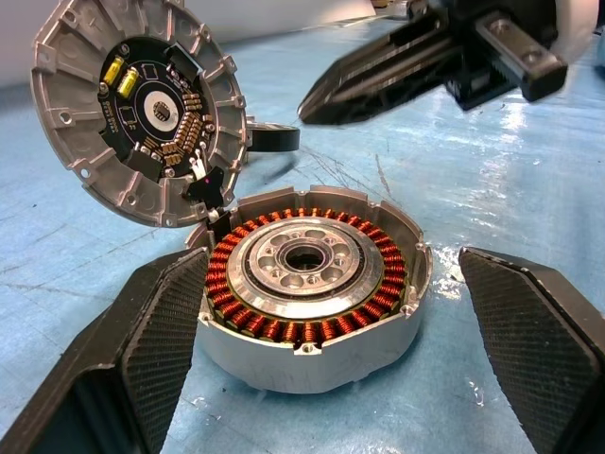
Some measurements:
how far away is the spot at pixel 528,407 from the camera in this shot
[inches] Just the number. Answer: 2.9
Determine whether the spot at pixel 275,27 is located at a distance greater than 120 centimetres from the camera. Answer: no
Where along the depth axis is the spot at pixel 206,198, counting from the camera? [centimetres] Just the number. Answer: 15.7
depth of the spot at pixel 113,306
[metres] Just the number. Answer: 0.070
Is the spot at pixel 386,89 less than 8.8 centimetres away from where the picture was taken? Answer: no
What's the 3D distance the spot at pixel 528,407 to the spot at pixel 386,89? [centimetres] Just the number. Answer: 13.2
